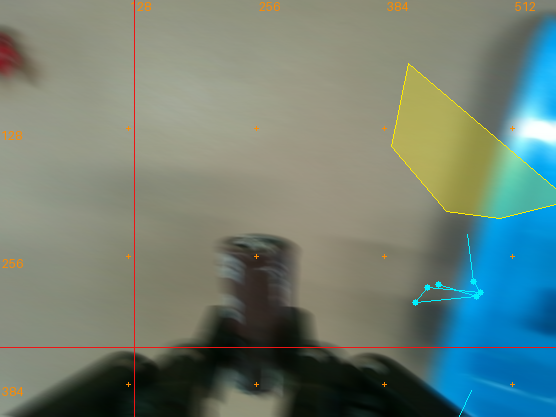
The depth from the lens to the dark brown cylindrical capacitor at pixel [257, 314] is thirteen centimetres.
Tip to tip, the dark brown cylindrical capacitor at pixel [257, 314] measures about six centimetres.
